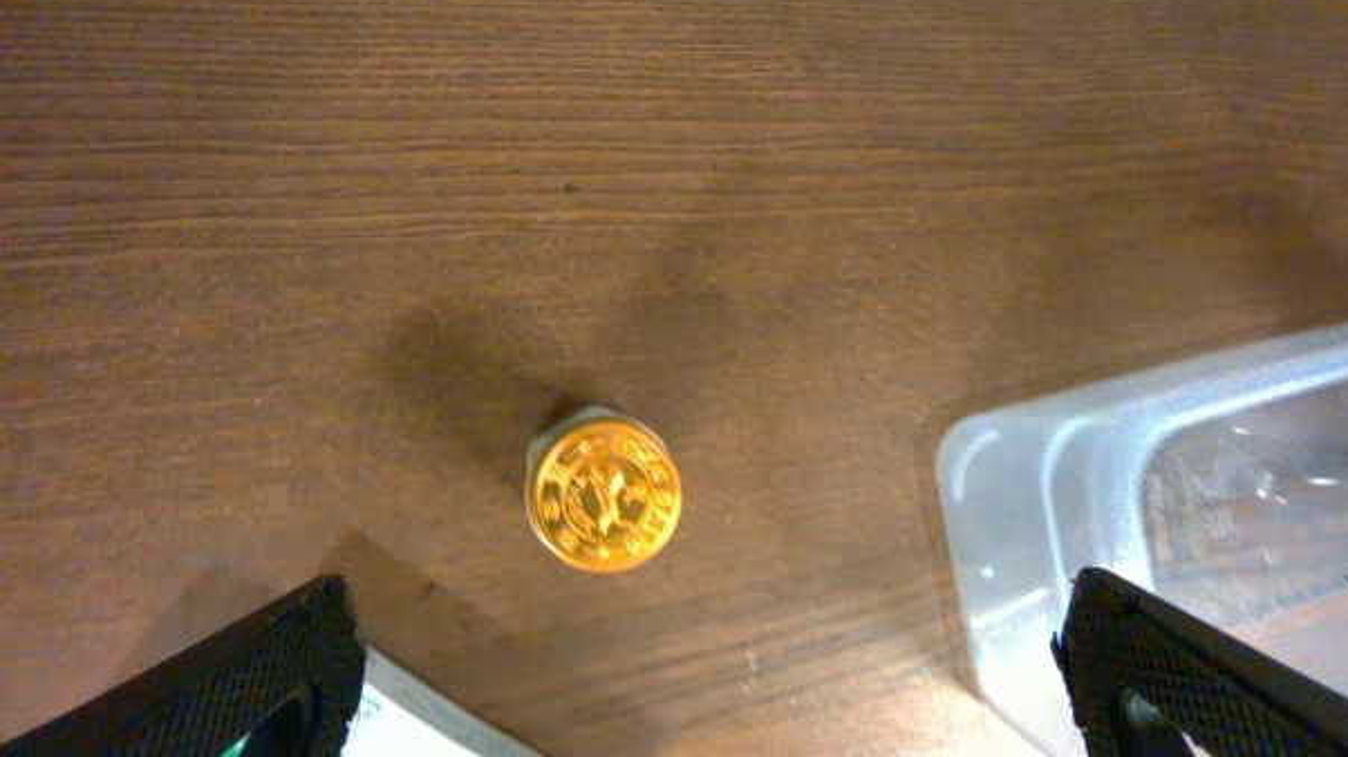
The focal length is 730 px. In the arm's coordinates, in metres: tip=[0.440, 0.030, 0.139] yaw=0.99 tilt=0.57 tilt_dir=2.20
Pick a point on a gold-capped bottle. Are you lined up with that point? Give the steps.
Gold-capped bottle: pixel (601, 496)
Spot straight below the gripper: (634, 510)
Gap right in the image: about -0.009 m
Gap up in the image: about 0.004 m
Image right, in the arm's axes = (cos(yaw), sin(yaw)) = (cos(0.99), sin(0.99)) = (0.549, 0.836)
Image up, in the arm's axes = (-sin(yaw), cos(yaw)) = (-0.836, 0.549)
Move = gap right * image right + gap up * image up = -0.009 * (0.549, 0.836) + 0.004 * (-0.836, 0.549) = (-0.008, -0.005) m
Goal = tip + move = (0.440, 0.030) + (-0.008, -0.005) = (0.432, 0.025) m
Length of the move = sqrt((-0.008)^2 + (-0.005)^2) = 0.009 m
Lined up (within 0.02 m)? 0.009 < 0.02, so yes
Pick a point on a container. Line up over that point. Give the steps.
Container: pixel (1053, 478)
Spot straight below the gripper: (634, 510)
Gap right in the image: about 0.167 m
Gap up in the image: about 0.001 m
Image right, in the arm's axes = (cos(yaw), sin(yaw)) = (cos(0.99), sin(0.99)) = (0.549, 0.836)
Image up, in the arm's axes = (-sin(yaw), cos(yaw)) = (-0.836, 0.549)
Move = gap right * image right + gap up * image up = 0.167 * (0.549, 0.836) + 0.001 * (-0.836, 0.549) = (0.091, 0.140) m
Goal = tip + move = (0.440, 0.030) + (0.091, 0.140) = (0.531, 0.170) m
Length of the move = sqrt(0.091^2 + 0.140^2) = 0.167 m
Already lined up (within 0.02 m)? 0.167 >= 0.02, so no
